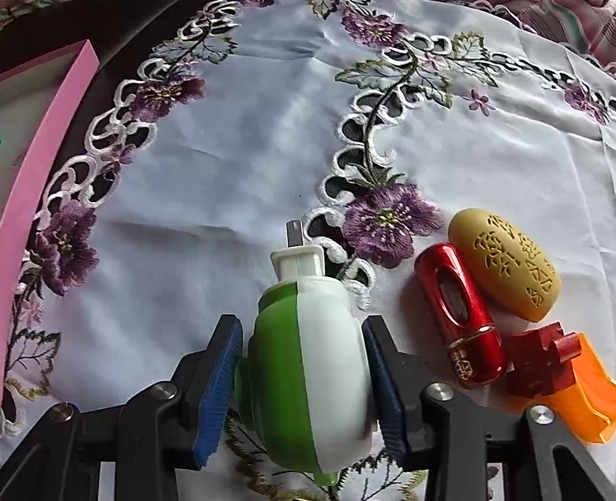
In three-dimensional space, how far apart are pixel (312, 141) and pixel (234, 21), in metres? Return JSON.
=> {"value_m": 0.183}
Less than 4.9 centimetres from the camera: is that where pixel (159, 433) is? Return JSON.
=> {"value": false}
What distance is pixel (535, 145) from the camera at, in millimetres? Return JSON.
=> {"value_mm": 227}
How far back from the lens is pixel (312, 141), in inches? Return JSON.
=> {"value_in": 8.6}
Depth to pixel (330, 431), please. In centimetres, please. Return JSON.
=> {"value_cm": 8.9}
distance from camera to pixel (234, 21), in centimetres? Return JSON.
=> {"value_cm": 28.6}
